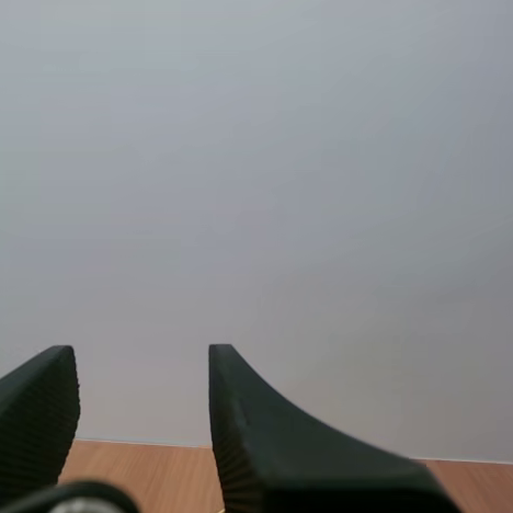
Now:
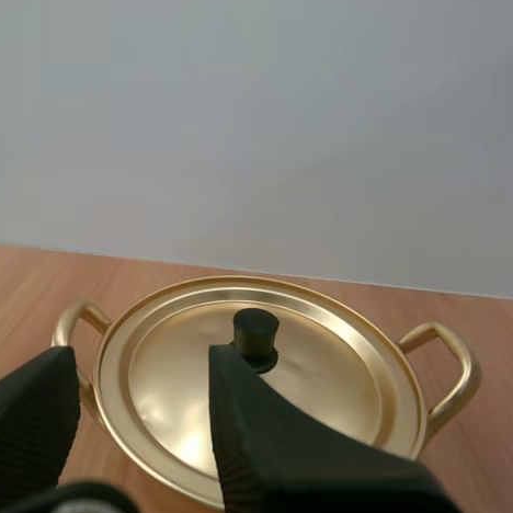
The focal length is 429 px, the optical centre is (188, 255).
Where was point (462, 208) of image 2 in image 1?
out of view
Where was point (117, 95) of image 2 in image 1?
[157, 300]
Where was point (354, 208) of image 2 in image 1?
[400, 382]
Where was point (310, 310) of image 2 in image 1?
out of view
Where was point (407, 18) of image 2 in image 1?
[411, 214]
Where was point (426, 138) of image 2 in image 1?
[457, 312]
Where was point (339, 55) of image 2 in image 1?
[355, 249]
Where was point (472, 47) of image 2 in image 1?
[478, 232]
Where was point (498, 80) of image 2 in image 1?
[512, 256]
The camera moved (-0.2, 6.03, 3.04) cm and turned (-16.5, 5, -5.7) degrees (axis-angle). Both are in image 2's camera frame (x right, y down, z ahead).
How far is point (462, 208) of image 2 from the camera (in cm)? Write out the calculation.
Match in image 1: out of view, so can't triangulate
Estimated depth ≈ 38.4 cm
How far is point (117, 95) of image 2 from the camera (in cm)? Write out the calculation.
Match in image 1: (157, 300)
Lens distortion: small
With the camera's turn undone = (157, 300) rotated by (16.5, -5, 5.7) degrees = (120, 170)
Shift in y = 170 − 95 = 75 px
Pixels from centre = 170 − 255 = -85 px
Depth = (focal length × move down − pixels from centre × move ahead) / shift = (429 × 6.03 − (-85) × 3.04) / 75 = (2586.87 − (-258.4)) / 75 = 2845.27 / 75 = 37.9 cm
